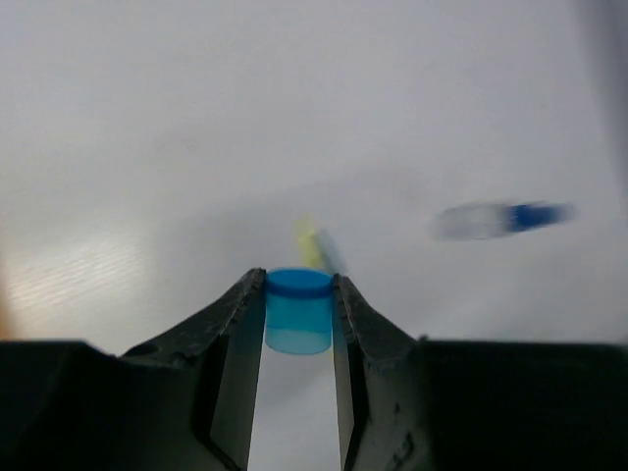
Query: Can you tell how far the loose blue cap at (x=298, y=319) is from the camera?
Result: 14.1 cm
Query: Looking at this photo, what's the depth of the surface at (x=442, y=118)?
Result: 43.6 cm
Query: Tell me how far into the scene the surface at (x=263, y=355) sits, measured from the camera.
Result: 33.8 cm
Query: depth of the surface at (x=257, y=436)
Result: 33.1 cm
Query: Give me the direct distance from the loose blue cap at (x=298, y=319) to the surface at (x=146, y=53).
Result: 28.9 cm
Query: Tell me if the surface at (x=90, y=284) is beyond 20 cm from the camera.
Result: yes
